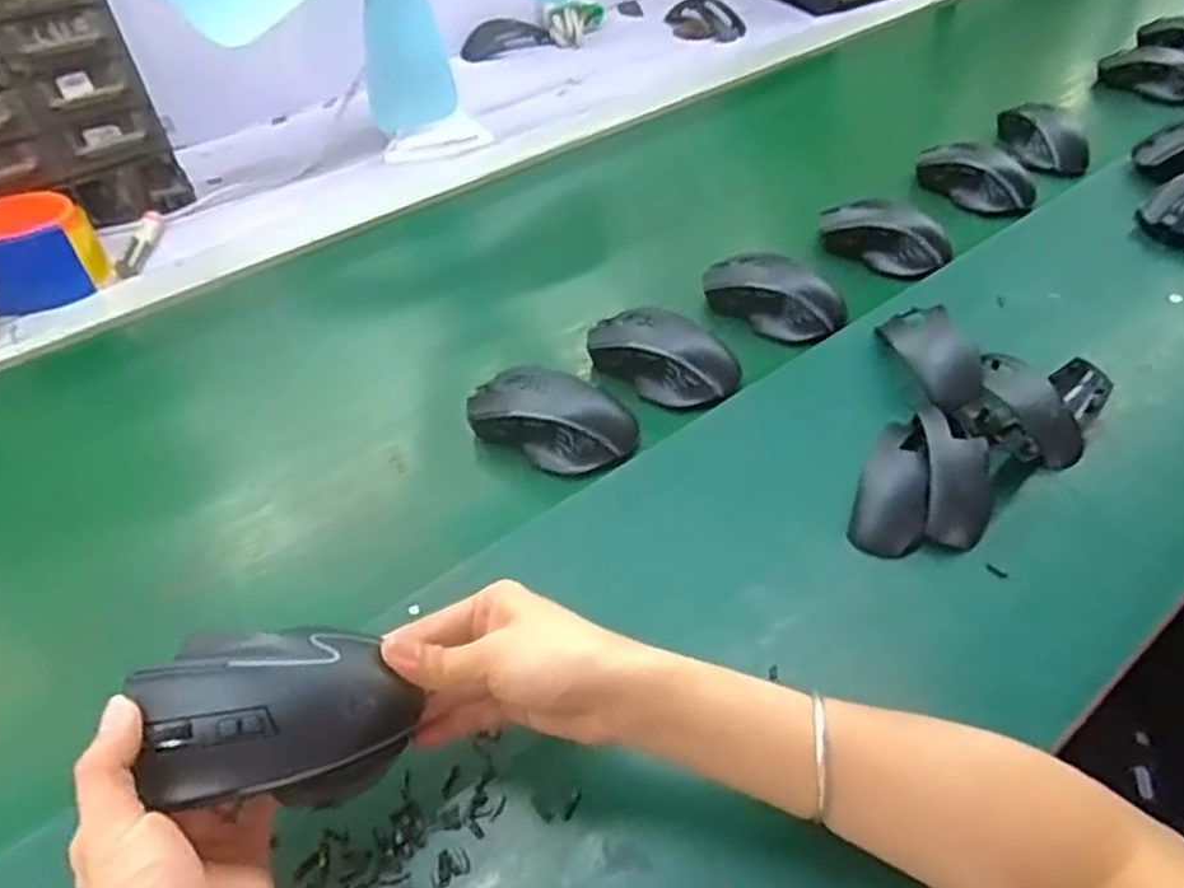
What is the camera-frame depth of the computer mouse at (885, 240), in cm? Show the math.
Opposite edges: (823, 212), (947, 264)
True size across the view ≈ 11.7 cm
Size in pixels = √((947 - 823)² + (264 - 212)²) = 134 px
Focal length ≈ 850 px
Depth = focal length × true size / size in pixels = 850 × 11.7 / 134 = 74.2 cm
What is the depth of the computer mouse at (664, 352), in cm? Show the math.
Opposite edges: (601, 319), (730, 396)
True size across the view ≈ 11.0 cm
Size in pixels = √((730 - 601)² + (396 - 319)²) = 150 px
Depth = focal length × true size / size in pixels = 850 × 11.0 / 150 = 62.3 cm
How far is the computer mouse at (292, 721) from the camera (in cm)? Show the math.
Opposite edges: (130, 700), (421, 692)
True size across the view ≈ 12.2 cm
Size in pixels = √((421 - 130)² + (700 - 692)²) = 291 px
Depth = focal length × true size / size in pixels = 850 × 12.2 / 291 = 35.6 cm
